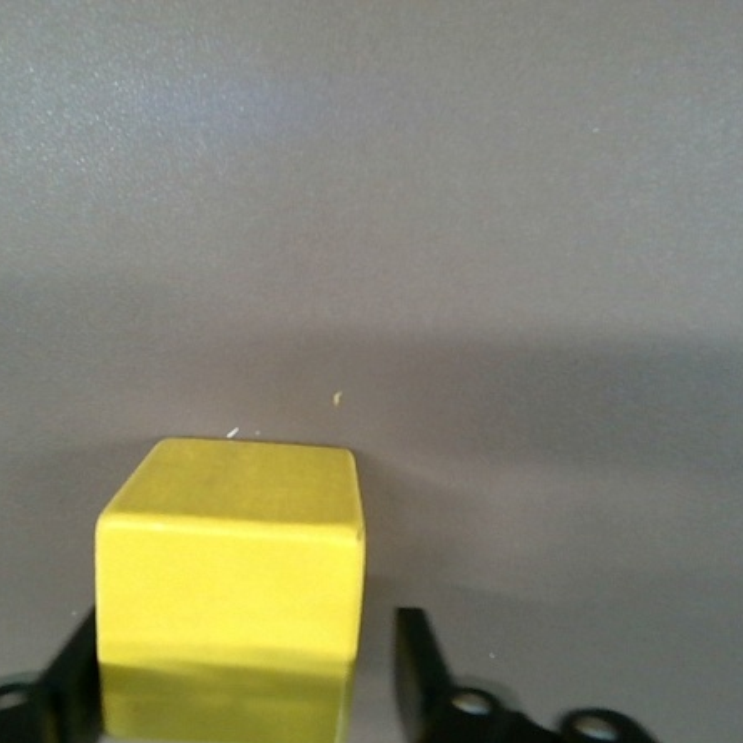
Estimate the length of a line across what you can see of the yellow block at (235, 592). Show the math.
Actual size ≈ 4.6 cm
Edge pixels: (97, 584), (359, 601)
Size in pixels = √((359 - 97)² + (601 - 584)²) = 263 px
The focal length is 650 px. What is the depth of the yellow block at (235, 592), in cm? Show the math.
Depth = focal length · actual size / size in pixels = 650 · 4.6 / 263 = 11.4 cm
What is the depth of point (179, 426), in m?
0.159
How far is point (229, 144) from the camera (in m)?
0.144
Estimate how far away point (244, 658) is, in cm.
11.7
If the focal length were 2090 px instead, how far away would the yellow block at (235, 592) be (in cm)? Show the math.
Depth = focal length · actual size / size in pixels = 2090 · 4.6 / 263 = 36.6 cm
